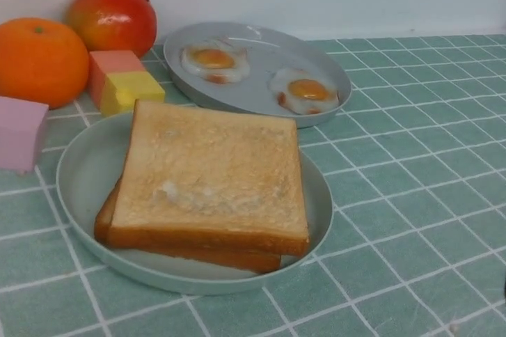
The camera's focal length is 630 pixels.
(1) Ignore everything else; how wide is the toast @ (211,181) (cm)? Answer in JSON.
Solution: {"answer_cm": 12}
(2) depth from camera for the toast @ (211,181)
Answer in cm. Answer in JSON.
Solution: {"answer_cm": 41}
